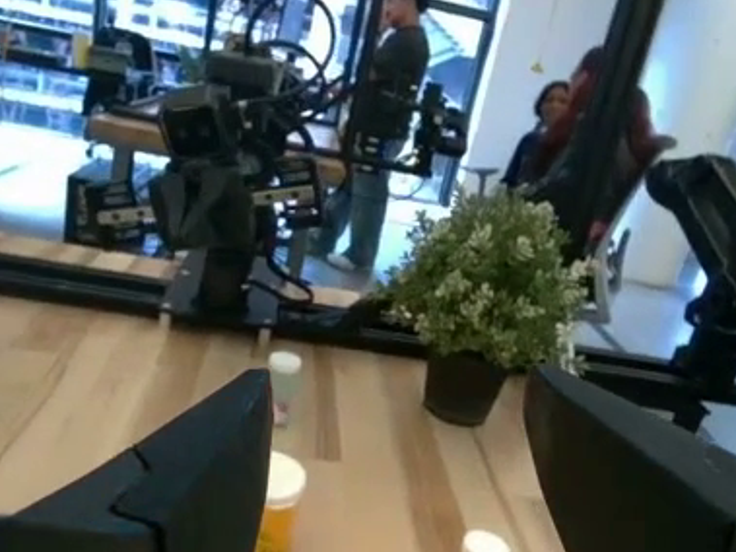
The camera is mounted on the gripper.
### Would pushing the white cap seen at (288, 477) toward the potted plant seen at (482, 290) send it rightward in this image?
Yes

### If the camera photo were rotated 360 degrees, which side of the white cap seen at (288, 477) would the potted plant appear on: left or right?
Right

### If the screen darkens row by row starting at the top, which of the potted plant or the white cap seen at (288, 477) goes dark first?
The potted plant

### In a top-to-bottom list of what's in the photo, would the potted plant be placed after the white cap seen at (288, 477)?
No

